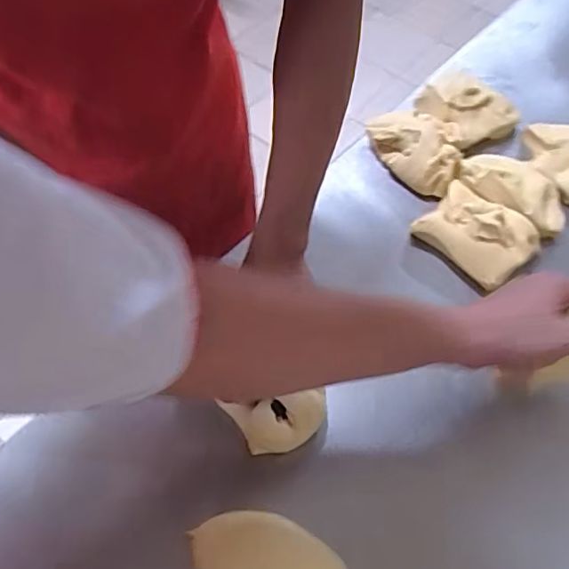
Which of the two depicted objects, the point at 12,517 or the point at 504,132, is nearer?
the point at 12,517

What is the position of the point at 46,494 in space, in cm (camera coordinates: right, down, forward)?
(-21.5, 19.2, 50.9)

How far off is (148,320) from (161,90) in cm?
34.0

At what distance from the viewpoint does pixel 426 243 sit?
65.3 cm

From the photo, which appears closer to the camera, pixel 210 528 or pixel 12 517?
pixel 210 528

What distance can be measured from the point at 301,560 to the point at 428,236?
1.274ft

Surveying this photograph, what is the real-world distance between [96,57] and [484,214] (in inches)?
16.77

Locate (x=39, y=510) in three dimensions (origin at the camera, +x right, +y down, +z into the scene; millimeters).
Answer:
(-218, 203, 501)

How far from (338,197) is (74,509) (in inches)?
18.09

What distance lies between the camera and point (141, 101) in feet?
1.810

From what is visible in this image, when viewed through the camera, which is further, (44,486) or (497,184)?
(497,184)

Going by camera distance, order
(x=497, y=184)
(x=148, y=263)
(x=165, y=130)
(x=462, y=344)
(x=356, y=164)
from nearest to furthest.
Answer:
1. (x=148, y=263)
2. (x=462, y=344)
3. (x=165, y=130)
4. (x=497, y=184)
5. (x=356, y=164)

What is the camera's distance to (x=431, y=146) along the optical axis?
70.0 centimetres

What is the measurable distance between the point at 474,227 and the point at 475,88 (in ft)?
0.837

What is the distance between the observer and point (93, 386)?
278 millimetres

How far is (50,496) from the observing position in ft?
1.671

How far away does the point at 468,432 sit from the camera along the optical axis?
564 millimetres

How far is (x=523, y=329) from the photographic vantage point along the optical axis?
41.1cm

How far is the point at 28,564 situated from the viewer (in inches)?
18.65

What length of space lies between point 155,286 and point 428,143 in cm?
51.5

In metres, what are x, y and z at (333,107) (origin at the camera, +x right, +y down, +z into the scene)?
(0.048, -0.169, 0.542)

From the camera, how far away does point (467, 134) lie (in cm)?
73.1

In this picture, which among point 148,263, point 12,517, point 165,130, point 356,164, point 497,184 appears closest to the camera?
point 148,263
